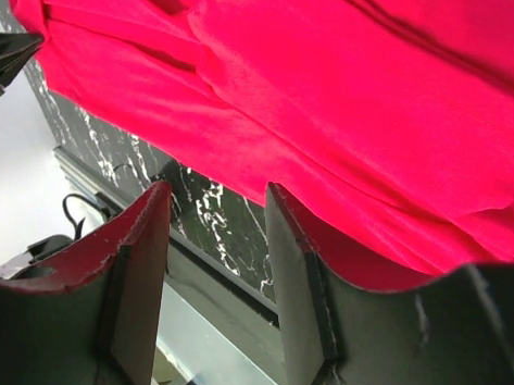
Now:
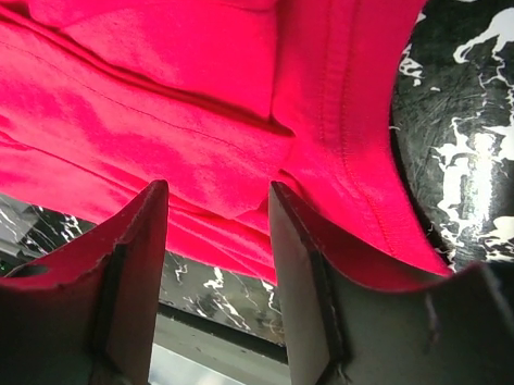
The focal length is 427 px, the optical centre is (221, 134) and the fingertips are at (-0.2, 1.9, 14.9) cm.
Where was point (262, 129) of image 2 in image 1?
out of view
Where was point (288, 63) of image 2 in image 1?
out of view
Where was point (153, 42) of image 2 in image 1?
out of view
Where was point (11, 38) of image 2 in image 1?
out of view
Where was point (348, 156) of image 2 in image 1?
out of view
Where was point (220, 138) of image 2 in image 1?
[487, 119]
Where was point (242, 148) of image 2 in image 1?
[513, 135]
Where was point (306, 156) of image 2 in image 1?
out of view
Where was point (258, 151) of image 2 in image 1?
out of view
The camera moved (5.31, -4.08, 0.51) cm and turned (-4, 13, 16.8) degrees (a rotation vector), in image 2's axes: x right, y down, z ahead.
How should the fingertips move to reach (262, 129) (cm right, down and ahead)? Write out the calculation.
In image 1: out of view, so can't triangulate
Depth ≈ 15.1 cm
Right of the camera = (x - centre x) * depth / focal length = (262 - 221) * 15.1 / 427 = 1.4 cm
Down from the camera = (y - centre y) * depth / focal length = (129 - 134) * 15.1 / 427 = -0.2 cm
Offset = (right, down, depth) - fingertips = (1.4, -0.2, 15.1) - (-0.2, 1.9, 14.9) = (1.6, -2.1, 0.2) cm
Would closing now pinch that exact spot? no
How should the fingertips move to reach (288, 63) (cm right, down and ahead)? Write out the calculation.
In image 1: out of view, so can't triangulate
Depth ≈ 13.4 cm
Right of the camera = (x - centre x) * depth / focal length = (288 - 221) * 13.4 / 427 = 2.1 cm
Down from the camera = (y - centre y) * depth / focal length = (63 - 134) * 13.4 / 427 = -2.2 cm
Offset = (right, down, depth) - fingertips = (2.1, -2.2, 13.4) - (-0.2, 1.9, 14.9) = (2.3, -4.1, -1.5) cm
Would closing now pinch that exact spot? no
